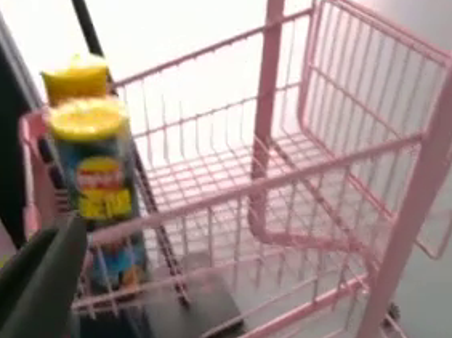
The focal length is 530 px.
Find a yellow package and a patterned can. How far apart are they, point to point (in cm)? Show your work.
Yellow package: pixel (74, 82), depth ≈ 53.2 cm
Patterned can: pixel (100, 177), depth ≈ 46.6 cm
Gap across the image ≈ 11.4 cm
Depth gap = 53.2 − 46.6 = 6.6 cm
Distance = √(gap across the image² + depth gap²) = √(11.4² + 6.6²) = 13.2 cm
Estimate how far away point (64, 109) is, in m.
0.461
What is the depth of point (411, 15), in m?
2.754
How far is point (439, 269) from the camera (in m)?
1.355
